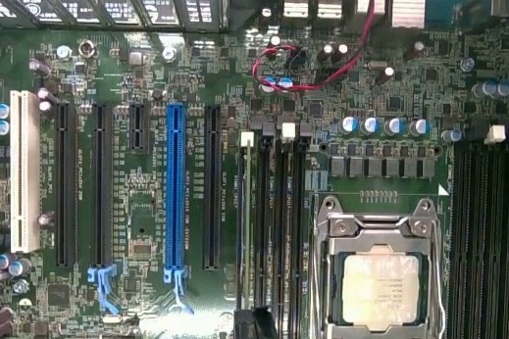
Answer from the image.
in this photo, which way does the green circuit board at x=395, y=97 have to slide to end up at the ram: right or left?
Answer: Left
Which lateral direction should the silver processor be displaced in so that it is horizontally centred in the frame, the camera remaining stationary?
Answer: Left
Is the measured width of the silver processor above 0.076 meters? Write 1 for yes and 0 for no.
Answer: 0
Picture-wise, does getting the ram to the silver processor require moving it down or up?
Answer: Down
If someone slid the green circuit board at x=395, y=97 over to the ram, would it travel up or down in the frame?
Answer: Down
